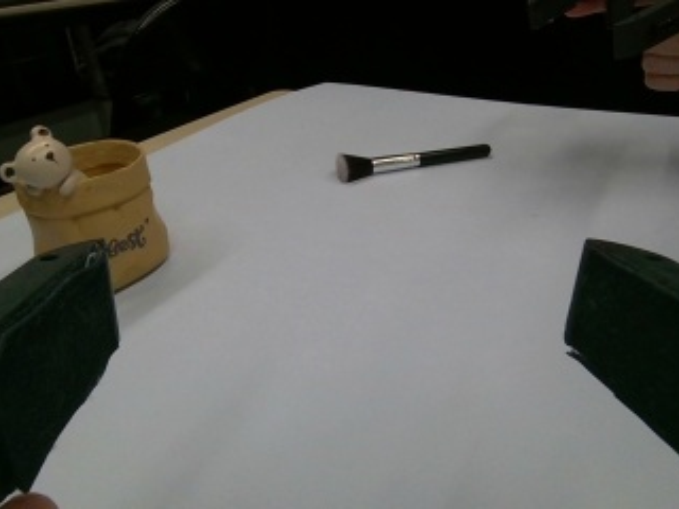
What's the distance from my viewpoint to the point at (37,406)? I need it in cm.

About 6.5cm from the camera.

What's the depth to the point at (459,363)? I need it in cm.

Roughly 23.9cm.

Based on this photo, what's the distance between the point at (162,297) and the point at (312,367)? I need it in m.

~0.113m

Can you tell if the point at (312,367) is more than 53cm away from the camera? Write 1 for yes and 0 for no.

0

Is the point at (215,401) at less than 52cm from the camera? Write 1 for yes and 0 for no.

1

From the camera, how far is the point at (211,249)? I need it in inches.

Around 13.0in.

